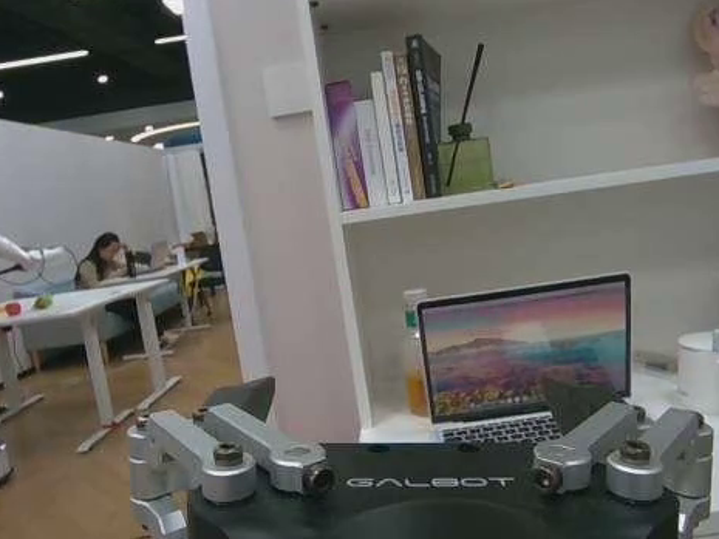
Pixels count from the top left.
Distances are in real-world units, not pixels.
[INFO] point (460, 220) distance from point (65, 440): 3056mm
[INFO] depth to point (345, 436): 1219mm
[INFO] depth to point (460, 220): 1149mm
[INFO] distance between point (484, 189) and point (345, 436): 561mm
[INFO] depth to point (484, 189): 1015mm
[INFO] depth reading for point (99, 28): 5649mm
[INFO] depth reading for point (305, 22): 889mm
